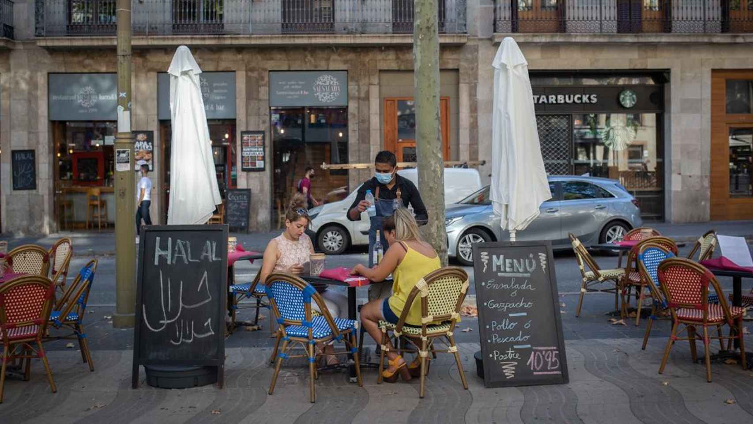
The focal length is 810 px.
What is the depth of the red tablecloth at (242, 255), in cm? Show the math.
Edge pixels: (227, 260), (261, 254)
Actual size ≈ 37.0 cm
Size in the image = √((261 − 227)² + (260 − 254)²) = 35 px
Distance from the camera = focal length × actual size / size in the image = 810 × 37.0 / 35 = 856.3 cm
